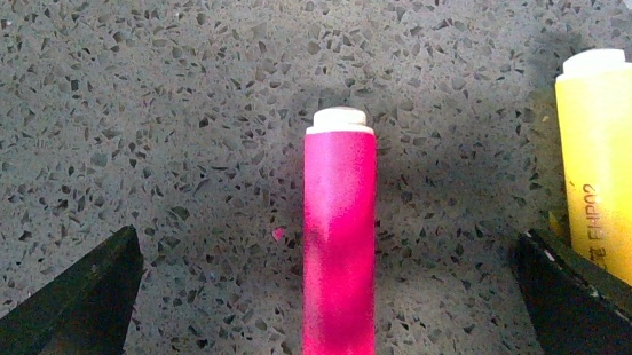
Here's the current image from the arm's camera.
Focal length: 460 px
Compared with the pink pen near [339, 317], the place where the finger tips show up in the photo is higher.
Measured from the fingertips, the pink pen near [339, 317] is 0.016m away.
